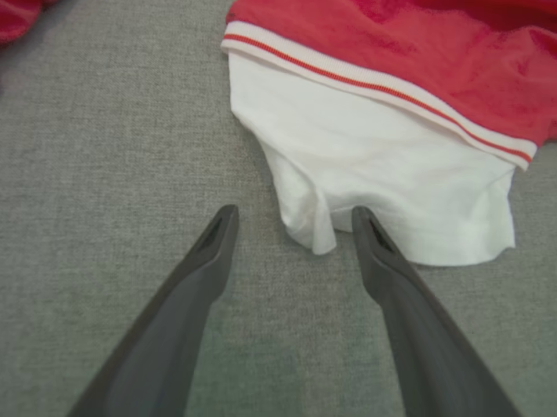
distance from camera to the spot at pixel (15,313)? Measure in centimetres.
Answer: 9.4 centimetres
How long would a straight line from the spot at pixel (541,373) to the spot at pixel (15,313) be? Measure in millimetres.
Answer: 212 millimetres
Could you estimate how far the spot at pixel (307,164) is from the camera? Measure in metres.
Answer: 0.116 metres
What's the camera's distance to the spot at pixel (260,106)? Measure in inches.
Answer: 5.0 inches
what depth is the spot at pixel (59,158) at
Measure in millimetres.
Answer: 110 millimetres
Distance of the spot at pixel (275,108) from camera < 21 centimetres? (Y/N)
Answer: Y
